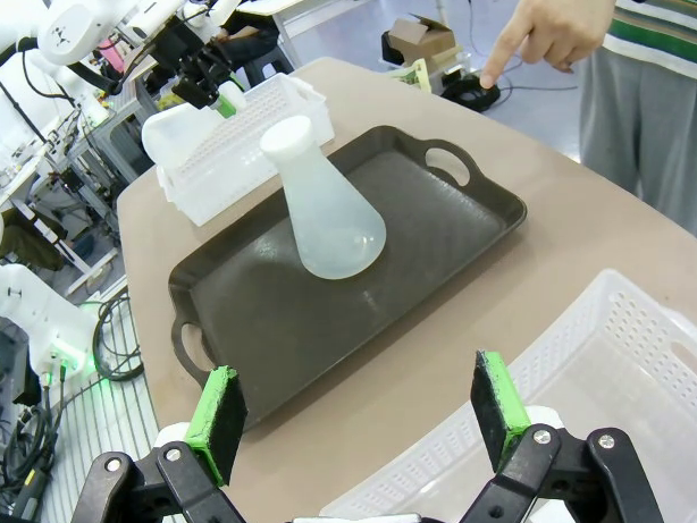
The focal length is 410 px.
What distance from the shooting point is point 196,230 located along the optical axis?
63.0 centimetres

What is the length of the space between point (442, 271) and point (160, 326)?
0.379 metres

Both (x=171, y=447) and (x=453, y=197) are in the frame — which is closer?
(x=171, y=447)

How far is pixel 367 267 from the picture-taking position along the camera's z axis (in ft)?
1.459

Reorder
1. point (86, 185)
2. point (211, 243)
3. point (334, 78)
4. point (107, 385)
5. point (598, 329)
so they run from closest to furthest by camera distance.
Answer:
1. point (598, 329)
2. point (211, 243)
3. point (107, 385)
4. point (334, 78)
5. point (86, 185)

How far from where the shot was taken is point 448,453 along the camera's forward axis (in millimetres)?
284

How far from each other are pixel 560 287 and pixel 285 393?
29.0cm

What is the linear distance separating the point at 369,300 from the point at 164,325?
29.3 centimetres

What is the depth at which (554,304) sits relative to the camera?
1.165 ft

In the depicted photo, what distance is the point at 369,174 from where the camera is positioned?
1.839 ft

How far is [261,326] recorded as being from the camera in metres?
0.456

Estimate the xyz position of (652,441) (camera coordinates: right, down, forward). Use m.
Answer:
(0.247, 0.144, 0.244)

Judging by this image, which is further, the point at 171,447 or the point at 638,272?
the point at 638,272

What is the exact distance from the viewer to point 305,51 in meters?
3.331

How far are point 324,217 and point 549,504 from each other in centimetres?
32.4

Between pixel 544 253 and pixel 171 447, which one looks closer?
pixel 171 447

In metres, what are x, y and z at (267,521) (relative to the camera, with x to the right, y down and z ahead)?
(-0.074, 0.235, 0.316)

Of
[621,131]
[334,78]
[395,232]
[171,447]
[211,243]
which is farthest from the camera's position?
[334,78]

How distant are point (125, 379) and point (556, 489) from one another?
0.777 meters

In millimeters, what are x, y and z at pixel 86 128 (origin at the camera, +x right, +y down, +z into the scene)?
(-1473, -762, 1908)

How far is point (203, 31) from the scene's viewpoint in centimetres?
47.2

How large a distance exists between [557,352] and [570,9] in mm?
301

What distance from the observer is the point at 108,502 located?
2.83 inches
